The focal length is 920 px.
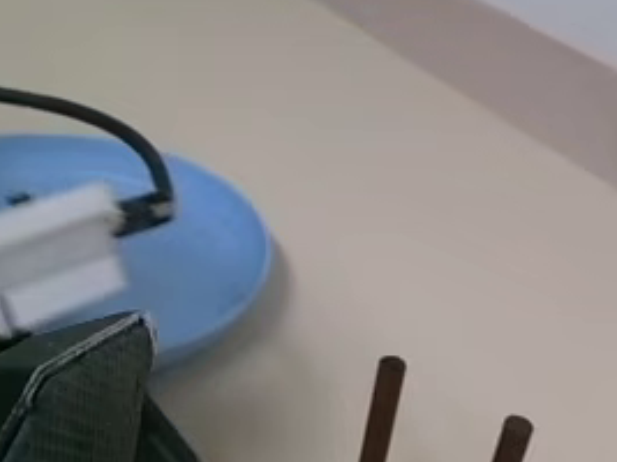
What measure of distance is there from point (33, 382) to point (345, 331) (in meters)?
0.33

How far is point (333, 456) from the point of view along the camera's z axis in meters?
0.33

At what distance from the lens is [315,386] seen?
36.9 cm

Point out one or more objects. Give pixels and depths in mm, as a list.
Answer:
- blue plate [192, 250]: 430 mm

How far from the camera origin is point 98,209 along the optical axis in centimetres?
22.3

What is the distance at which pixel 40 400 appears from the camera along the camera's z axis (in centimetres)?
7.5

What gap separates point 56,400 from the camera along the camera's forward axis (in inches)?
3.06

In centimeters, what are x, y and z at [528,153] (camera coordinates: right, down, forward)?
(14.8, -5.2, 61.1)

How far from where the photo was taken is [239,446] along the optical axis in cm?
33.2

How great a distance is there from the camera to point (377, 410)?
241 millimetres

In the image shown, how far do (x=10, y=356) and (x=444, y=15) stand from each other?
2.687ft

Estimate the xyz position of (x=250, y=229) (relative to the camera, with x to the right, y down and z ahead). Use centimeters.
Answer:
(-2.6, 0.0, 43.2)

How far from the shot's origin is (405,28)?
2.661 ft
